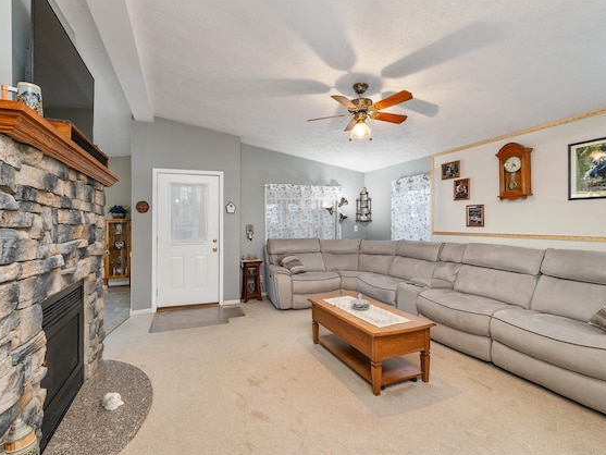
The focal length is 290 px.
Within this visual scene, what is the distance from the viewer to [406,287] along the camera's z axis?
11.8 feet

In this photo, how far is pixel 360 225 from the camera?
599 cm

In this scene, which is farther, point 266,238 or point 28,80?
point 266,238

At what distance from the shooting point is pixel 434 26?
1950 millimetres

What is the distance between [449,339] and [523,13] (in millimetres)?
2667

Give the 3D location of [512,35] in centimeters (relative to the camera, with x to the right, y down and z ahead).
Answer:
(138, -127, 199)

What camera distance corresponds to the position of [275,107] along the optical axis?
3.42 meters

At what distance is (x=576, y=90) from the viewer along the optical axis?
2597 millimetres

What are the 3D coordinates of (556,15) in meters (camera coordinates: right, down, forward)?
(1.51, -1.26, 1.81)

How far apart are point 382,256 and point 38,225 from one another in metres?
4.47

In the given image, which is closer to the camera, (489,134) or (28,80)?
(28,80)

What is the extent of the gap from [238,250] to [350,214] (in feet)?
8.13

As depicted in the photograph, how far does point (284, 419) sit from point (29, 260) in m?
1.71

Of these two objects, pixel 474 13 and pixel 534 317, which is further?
pixel 534 317

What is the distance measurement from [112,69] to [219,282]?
308cm

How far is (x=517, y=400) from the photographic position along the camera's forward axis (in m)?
2.18

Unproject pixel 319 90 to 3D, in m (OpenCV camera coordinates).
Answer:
(0.16, -1.38, 2.93)

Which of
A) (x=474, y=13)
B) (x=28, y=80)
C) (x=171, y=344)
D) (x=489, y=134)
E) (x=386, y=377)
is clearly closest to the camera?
(x=28, y=80)

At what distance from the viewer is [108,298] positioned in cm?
474

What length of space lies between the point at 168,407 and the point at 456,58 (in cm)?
331

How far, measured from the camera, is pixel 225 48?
2379 mm

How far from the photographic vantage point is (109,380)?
2.17 meters

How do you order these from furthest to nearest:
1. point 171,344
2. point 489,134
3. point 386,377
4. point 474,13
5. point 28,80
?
point 489,134
point 171,344
point 386,377
point 474,13
point 28,80
